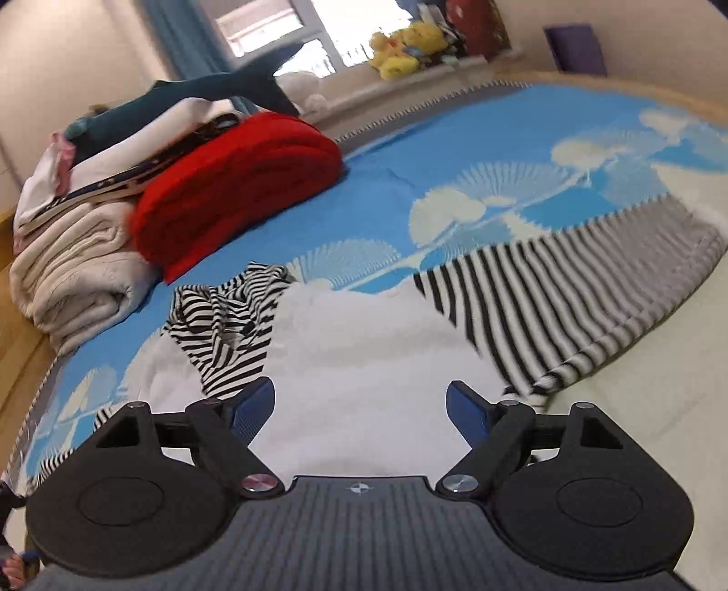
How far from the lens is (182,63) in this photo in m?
1.267

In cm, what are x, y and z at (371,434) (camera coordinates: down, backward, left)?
(9.9, -25.0, -0.8)

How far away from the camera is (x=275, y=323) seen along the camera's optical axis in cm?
39.0

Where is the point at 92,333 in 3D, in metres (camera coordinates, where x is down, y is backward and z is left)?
(0.085, -0.813, 0.831)

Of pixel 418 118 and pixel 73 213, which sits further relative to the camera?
pixel 418 118

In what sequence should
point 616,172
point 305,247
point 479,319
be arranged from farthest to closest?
point 305,247, point 616,172, point 479,319

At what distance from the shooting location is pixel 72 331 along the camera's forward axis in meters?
0.814

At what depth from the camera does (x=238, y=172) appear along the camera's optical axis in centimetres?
70.7

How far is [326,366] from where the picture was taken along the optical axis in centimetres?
31.9

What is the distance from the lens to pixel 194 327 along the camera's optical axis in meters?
0.452

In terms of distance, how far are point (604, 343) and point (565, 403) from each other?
59 mm

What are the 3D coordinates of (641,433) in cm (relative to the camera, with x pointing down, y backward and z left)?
(8.4, -15.6, -18.5)

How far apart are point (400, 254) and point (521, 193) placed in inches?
7.88

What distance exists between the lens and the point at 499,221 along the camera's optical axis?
40.1cm

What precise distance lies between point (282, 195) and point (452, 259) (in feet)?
1.816

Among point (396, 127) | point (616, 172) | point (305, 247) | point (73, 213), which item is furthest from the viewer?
point (396, 127)

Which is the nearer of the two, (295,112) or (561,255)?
(561,255)

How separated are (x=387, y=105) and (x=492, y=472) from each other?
4.303 ft

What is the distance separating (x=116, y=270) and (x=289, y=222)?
50.4 cm

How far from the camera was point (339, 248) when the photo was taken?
53.2 cm

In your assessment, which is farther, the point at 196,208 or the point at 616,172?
the point at 196,208

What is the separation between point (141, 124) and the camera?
29.49 inches

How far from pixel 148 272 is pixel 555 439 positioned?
98.9cm
